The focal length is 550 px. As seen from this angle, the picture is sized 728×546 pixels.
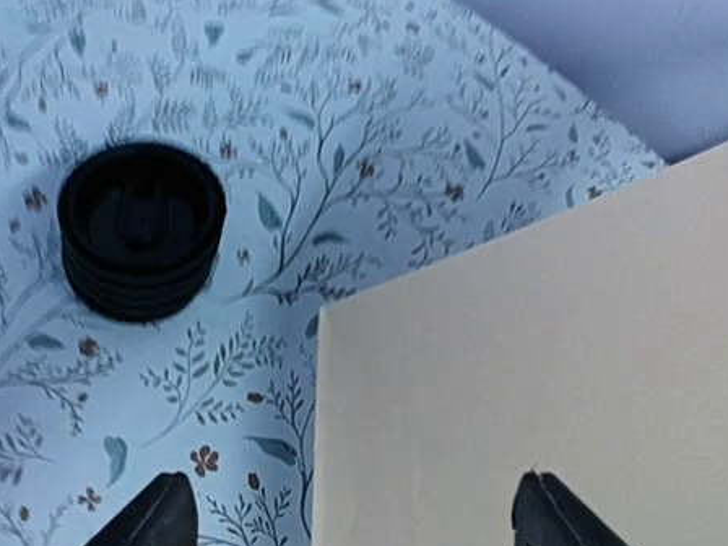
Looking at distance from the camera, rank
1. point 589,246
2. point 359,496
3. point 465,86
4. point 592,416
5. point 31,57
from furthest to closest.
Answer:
point 465,86
point 31,57
point 359,496
point 589,246
point 592,416

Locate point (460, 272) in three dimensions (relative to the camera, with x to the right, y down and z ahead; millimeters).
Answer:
(45, 0, 254)

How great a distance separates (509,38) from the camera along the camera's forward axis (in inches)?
23.94

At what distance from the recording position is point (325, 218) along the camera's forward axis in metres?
0.386

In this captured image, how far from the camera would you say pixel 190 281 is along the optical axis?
281mm

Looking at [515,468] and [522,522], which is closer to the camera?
[522,522]

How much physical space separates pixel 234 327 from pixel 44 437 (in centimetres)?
13.2

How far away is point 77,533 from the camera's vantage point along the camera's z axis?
245mm

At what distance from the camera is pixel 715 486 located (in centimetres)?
13.9

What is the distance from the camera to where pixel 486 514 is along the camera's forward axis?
19.4cm

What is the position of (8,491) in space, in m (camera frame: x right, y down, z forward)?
(-0.188, 0.122, 0.241)

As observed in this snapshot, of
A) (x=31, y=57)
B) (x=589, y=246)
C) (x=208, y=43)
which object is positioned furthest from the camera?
(x=208, y=43)

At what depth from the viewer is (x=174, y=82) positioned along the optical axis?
1.307 ft

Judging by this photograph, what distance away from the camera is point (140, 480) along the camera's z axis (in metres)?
0.271

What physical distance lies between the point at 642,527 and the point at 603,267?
100mm

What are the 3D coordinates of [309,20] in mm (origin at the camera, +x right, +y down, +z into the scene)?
(-51, -238, 484)

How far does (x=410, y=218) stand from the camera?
1.348 feet

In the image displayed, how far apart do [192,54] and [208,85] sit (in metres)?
0.038

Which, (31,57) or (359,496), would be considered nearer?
(359,496)

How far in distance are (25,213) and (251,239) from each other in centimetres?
15.3

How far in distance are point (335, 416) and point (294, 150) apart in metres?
0.217

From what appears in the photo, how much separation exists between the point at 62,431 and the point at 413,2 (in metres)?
0.529

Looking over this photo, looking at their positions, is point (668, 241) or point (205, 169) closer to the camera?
point (668, 241)
